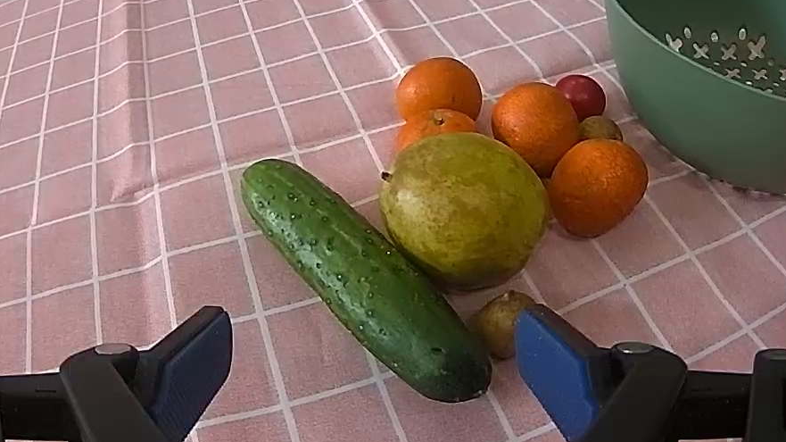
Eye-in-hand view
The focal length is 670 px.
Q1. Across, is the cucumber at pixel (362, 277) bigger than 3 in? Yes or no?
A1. No

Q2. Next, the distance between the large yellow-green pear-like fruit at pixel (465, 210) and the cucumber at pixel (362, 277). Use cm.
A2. Around 5 cm

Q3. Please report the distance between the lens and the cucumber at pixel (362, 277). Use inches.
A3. Around 10 in

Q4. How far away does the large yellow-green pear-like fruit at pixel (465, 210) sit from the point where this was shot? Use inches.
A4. Around 10 in

